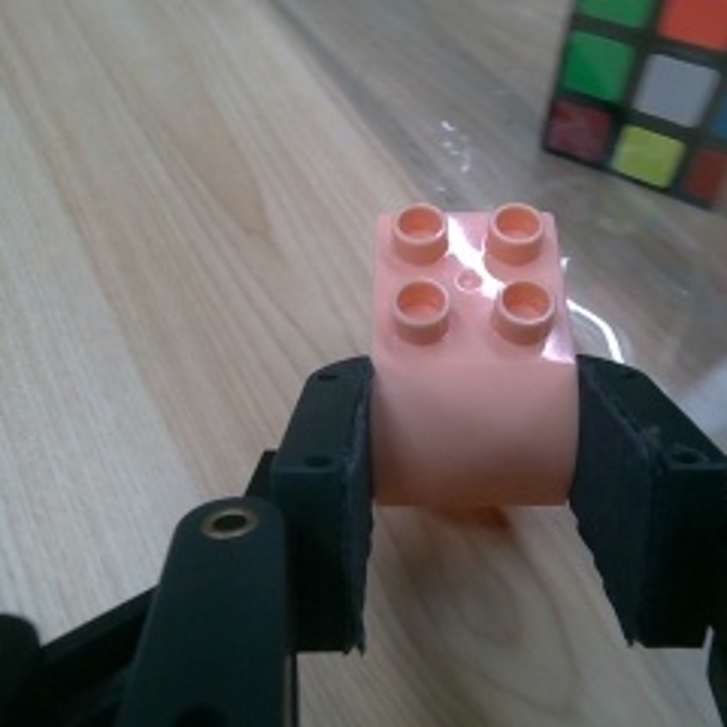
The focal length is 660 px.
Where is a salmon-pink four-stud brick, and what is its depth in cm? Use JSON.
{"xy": [474, 407], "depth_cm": 8.5}
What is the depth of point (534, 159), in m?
0.177
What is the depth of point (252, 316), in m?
0.147
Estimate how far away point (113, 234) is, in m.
0.159
